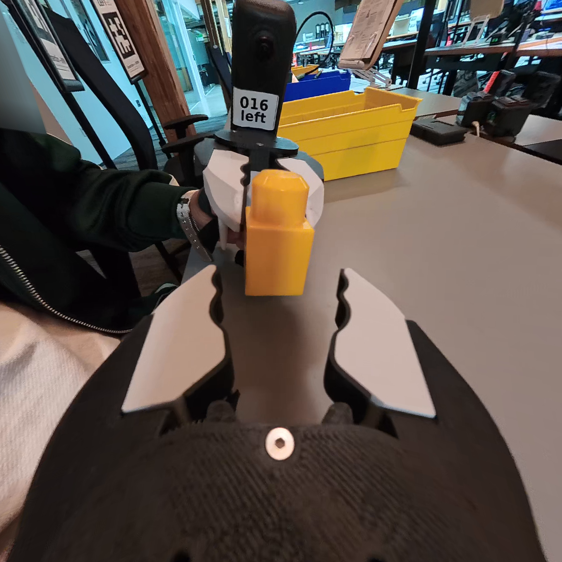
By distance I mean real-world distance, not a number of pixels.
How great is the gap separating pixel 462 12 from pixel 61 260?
13.601 ft

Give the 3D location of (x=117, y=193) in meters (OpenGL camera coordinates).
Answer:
(-0.201, 0.109, -0.291)

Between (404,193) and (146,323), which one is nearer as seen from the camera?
(146,323)

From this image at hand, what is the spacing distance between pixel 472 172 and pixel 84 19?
19.864 ft

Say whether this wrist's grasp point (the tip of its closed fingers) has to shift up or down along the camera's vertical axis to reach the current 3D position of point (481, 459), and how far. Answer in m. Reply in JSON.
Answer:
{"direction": "down", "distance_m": 0.047}

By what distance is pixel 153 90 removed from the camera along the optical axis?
4.640 ft

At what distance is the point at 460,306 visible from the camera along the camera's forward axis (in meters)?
0.21

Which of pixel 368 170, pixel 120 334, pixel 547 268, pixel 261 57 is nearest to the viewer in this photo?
pixel 261 57

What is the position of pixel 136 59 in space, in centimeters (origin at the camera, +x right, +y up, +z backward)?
(-76.2, 116.6, -124.3)

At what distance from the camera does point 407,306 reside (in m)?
0.22

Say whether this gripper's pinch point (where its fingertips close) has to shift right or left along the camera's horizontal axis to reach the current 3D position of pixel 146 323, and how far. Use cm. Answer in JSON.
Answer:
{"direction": "left", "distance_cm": 4.9}

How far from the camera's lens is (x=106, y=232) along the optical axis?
30.1 centimetres

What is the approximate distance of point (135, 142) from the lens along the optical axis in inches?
34.71

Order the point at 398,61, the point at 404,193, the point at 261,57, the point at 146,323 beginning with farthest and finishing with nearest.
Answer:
the point at 398,61 → the point at 404,193 → the point at 261,57 → the point at 146,323

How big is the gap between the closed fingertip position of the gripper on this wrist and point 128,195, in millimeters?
250

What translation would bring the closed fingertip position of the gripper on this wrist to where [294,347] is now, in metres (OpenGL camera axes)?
(0.012, -0.065, -0.059)

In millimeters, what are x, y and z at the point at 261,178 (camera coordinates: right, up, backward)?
(-9, 45, -103)

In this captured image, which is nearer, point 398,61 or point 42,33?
point 42,33

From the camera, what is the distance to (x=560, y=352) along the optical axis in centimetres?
17.3

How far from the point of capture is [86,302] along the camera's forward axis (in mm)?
265

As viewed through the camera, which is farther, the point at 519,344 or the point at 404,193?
the point at 404,193

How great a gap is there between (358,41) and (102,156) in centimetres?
106.4

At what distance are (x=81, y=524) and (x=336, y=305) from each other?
212 millimetres

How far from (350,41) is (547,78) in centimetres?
89.2

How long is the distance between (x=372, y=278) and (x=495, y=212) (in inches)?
8.12

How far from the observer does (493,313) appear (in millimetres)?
203

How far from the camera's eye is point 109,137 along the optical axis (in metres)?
3.61
